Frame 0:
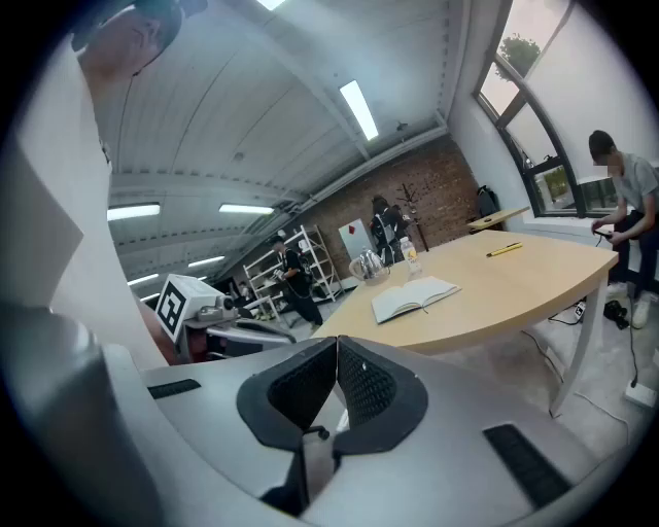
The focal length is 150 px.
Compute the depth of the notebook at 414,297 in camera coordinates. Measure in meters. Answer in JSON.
{"result_m": 0.46}
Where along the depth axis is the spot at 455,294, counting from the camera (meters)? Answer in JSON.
{"result_m": 0.38}
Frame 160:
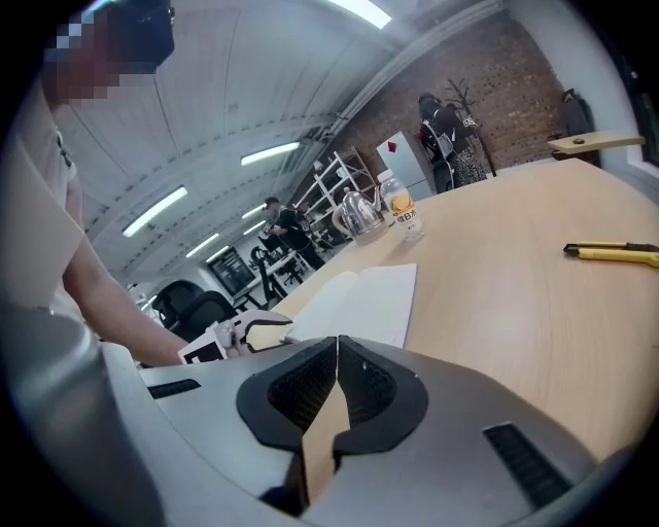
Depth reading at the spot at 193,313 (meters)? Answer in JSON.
{"result_m": 0.48}
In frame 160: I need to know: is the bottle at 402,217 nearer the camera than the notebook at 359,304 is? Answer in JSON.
{"result": false}
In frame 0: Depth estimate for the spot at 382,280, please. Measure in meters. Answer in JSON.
{"result_m": 0.85}
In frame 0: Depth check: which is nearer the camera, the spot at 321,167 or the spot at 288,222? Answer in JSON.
{"result": "spot at 321,167"}
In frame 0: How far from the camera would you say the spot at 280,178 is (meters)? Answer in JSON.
{"result_m": 2.75}
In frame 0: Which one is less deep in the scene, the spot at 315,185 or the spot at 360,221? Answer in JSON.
{"result": "spot at 360,221"}
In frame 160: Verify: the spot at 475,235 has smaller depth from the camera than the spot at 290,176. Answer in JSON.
{"result": true}
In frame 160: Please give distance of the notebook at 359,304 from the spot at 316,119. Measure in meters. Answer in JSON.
{"result_m": 3.60}
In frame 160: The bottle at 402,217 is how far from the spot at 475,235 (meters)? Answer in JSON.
{"result_m": 0.18}
